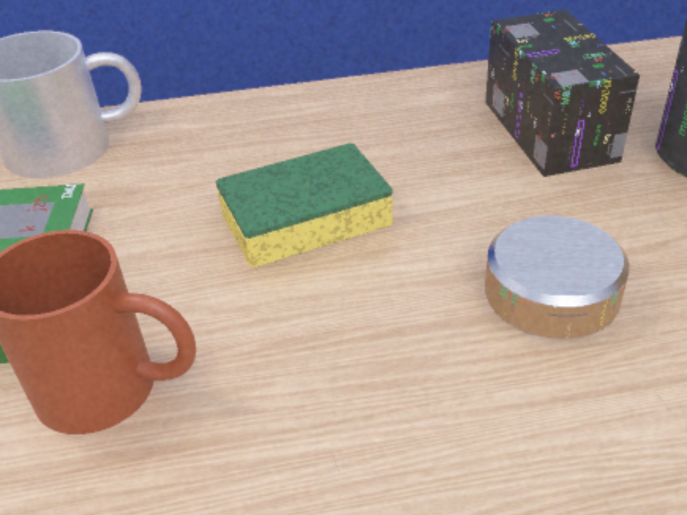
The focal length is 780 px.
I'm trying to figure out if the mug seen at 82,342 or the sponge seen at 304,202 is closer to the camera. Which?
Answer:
That's the mug.
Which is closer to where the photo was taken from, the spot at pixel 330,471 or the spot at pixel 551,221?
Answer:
The spot at pixel 330,471, by the look of it.
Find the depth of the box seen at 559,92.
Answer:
Estimated at 55 cm.
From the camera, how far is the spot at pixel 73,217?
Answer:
It's 55 cm away.
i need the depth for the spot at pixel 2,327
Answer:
The camera is 38 cm from the spot at pixel 2,327.
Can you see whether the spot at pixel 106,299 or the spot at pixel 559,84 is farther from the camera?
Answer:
My answer is the spot at pixel 559,84.
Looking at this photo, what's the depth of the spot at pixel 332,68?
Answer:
Somewhere near 101 cm.
